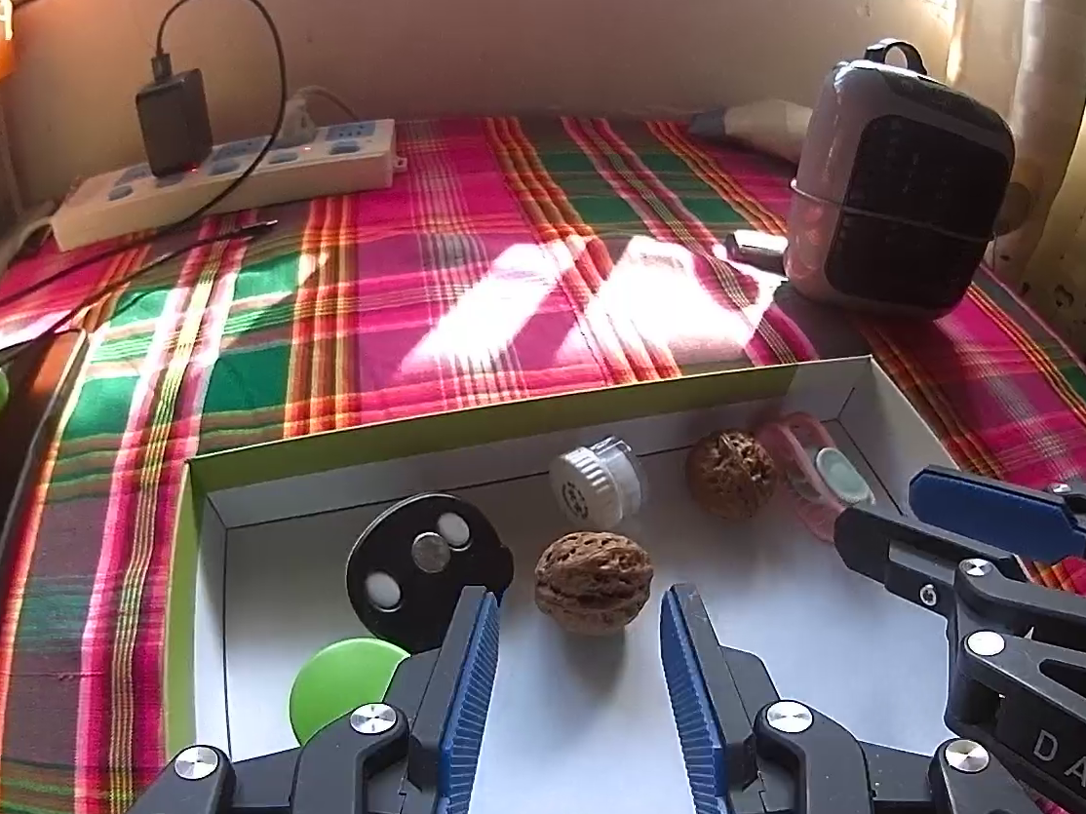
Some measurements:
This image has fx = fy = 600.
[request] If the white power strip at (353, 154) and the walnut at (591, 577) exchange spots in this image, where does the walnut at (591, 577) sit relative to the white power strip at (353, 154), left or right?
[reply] Left.
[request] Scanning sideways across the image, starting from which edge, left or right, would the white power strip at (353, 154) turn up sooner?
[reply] Left.
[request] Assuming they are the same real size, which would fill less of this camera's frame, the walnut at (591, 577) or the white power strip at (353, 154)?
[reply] The white power strip.
